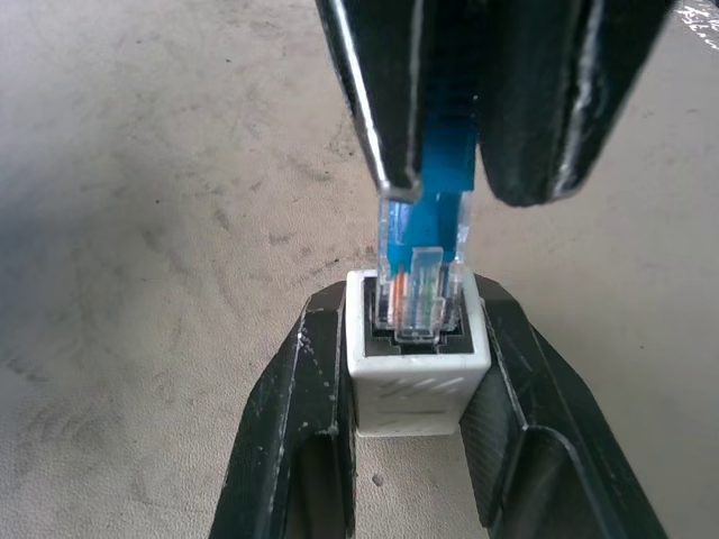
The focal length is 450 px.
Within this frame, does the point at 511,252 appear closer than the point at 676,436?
No

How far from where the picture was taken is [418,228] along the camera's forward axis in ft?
0.20

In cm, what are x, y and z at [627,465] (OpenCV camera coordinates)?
(3.5, 2.5, 5.7)

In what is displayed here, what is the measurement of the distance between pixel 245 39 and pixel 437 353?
0.15m

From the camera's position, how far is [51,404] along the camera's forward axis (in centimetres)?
9.2

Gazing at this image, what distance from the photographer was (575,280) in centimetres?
11.3

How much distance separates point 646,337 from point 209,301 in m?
0.10

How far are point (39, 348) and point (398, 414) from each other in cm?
8.1

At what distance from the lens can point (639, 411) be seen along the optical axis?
0.09 meters

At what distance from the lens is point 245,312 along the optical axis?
104 mm

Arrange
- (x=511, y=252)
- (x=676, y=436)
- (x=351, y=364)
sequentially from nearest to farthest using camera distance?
(x=351, y=364) → (x=676, y=436) → (x=511, y=252)

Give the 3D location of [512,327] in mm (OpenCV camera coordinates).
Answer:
(25, 9, 72)

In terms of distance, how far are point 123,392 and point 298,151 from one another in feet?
0.27

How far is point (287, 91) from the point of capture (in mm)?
150

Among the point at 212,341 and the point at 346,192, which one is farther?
the point at 346,192

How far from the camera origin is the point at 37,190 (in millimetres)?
123

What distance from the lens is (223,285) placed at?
108mm

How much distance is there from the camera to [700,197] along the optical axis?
0.430 ft

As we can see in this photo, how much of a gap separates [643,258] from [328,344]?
95mm

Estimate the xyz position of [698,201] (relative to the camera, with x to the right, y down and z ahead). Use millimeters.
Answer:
(100, -21, 130)

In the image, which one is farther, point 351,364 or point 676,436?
point 676,436

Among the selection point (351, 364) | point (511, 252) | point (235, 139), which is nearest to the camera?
point (351, 364)
